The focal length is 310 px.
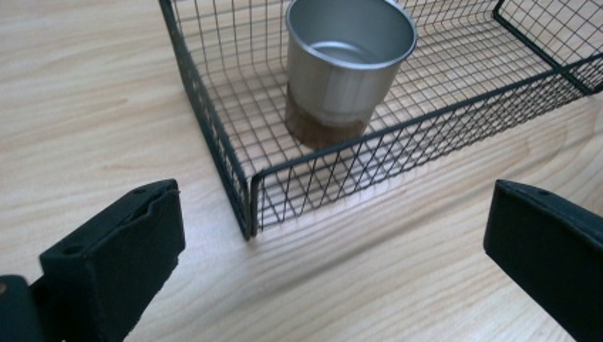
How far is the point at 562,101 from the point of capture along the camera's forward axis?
0.979 feet

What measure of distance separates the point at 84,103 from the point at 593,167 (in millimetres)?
419

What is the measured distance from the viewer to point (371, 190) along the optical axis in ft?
0.738

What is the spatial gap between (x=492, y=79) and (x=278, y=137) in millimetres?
227

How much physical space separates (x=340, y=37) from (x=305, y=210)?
12.9 cm

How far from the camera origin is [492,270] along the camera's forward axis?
205mm

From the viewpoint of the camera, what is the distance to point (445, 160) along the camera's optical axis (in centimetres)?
24.6

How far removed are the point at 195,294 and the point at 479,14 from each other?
1.371ft

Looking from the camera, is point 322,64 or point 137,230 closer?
point 137,230

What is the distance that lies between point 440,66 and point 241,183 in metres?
0.260

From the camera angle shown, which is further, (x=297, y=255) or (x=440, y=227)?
(x=440, y=227)

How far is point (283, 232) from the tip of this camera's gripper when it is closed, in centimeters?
9.6

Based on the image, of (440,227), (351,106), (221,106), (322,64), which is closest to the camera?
(322,64)

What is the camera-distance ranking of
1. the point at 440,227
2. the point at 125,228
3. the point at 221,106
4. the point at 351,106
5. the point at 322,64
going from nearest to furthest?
the point at 125,228 → the point at 322,64 → the point at 351,106 → the point at 440,227 → the point at 221,106

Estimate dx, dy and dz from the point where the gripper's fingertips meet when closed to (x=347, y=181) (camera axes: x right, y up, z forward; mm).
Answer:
(24, 0, 113)

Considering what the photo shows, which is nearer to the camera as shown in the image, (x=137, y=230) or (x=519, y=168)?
(x=137, y=230)

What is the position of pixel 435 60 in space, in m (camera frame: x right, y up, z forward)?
(0.134, 0.111, 0.308)

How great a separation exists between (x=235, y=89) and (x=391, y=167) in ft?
0.466

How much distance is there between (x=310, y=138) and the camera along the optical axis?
0.743 feet

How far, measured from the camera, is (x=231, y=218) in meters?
0.202

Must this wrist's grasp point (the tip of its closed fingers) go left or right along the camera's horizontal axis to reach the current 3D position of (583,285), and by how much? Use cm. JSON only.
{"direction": "right", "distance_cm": 4.6}

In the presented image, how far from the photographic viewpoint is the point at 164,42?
28.0 centimetres

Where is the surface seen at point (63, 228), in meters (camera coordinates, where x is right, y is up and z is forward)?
(-0.146, -0.035, 0.187)

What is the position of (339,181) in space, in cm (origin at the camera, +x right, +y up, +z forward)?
(2.7, -0.8, 22.5)

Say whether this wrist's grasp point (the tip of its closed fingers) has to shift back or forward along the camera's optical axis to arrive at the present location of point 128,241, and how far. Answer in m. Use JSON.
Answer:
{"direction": "back", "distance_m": 0.049}

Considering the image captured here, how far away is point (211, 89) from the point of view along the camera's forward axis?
0.840ft

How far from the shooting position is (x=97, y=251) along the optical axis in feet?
0.183
